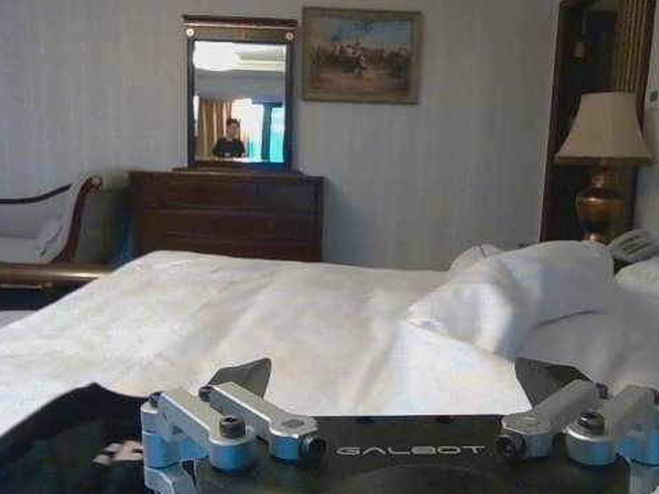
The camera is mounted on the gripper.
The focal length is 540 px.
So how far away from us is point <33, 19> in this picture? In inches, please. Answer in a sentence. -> Point <33, 19> sits 142 in from the camera.
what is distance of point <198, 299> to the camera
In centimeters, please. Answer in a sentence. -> The estimated depth of point <198, 299> from the camera is 126 cm.
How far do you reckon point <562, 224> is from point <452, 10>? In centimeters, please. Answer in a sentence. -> The segment joining point <562, 224> and point <452, 10> has a length of 162 cm.
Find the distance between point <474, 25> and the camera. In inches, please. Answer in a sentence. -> Point <474, 25> lies at roughly 140 in from the camera.
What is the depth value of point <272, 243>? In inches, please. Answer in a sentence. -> The range from the camera to point <272, 243> is 131 in.
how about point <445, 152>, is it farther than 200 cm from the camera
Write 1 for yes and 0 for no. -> 1
